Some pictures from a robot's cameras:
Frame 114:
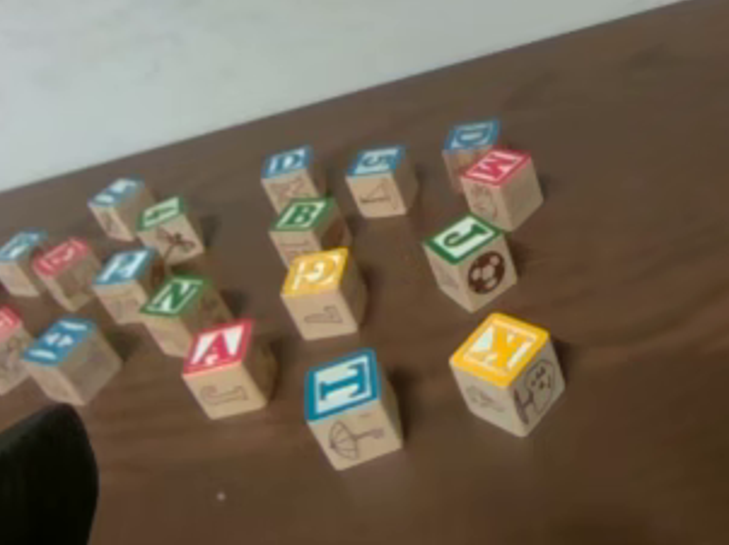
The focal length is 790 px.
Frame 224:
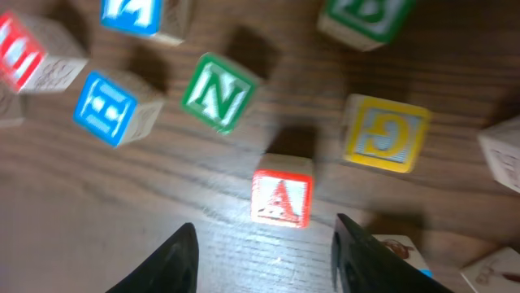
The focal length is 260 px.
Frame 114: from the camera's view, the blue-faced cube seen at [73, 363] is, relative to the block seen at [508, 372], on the left.
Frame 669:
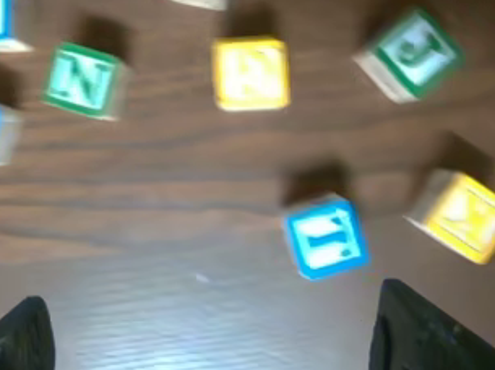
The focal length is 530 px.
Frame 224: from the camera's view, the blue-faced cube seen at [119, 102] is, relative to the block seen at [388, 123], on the left.
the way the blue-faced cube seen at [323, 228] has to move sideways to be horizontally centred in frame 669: left.
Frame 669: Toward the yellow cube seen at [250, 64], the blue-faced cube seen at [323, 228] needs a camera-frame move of 33 mm left, 74 mm up and 2 mm forward.
